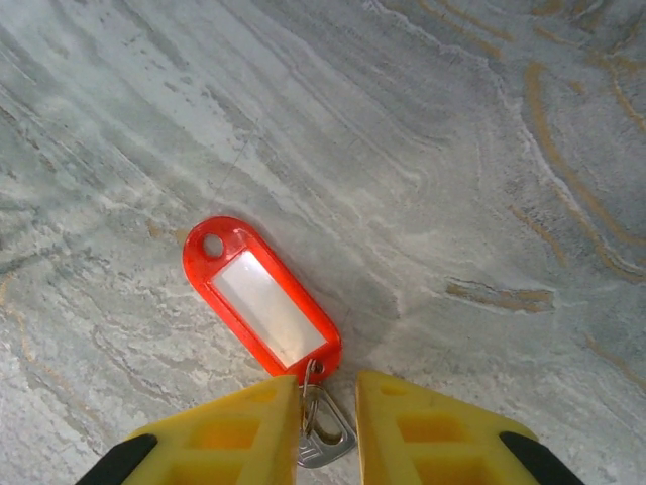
Q: I need the actual distance from pixel 465,52 to the silver key at 324,437, not the on-screen one.
A: Around 9.8 cm, point to point.
Q: Say which is more distant from the camera: pixel 524,38 or the silver key at 324,437.
A: The silver key at 324,437.
Q: Need depth of the red tag at 261,294 from the camera.
A: 9.8 cm from the camera.
Q: What distance separates pixel 616,413 from the camera?
A: Estimated at 9.3 cm.
